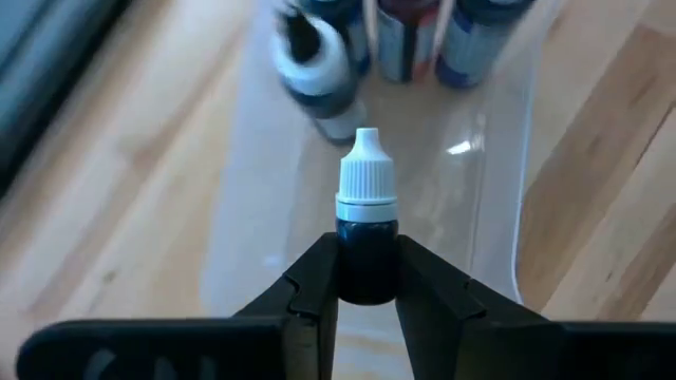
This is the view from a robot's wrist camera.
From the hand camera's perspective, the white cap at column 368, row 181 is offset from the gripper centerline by 0.027 meters up.
